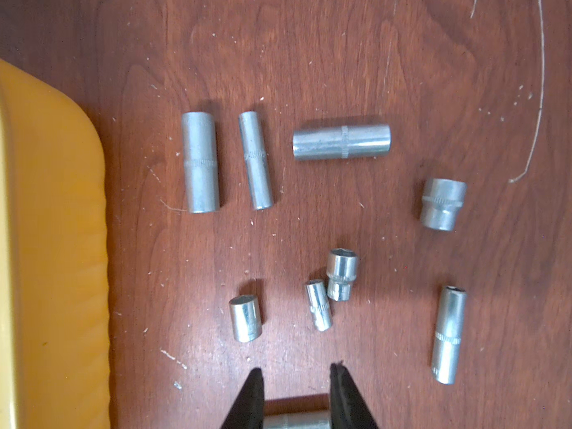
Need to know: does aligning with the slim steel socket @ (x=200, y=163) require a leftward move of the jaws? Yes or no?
Yes.
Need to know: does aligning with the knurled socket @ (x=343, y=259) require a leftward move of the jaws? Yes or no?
No.
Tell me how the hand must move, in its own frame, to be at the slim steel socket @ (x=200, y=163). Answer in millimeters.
left by 54, then up by 52, then forward by 77
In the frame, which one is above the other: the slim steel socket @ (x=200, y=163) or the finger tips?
The slim steel socket @ (x=200, y=163).
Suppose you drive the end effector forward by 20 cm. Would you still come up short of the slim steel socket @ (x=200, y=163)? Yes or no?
No.
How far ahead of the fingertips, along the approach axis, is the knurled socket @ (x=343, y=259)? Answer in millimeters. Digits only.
53
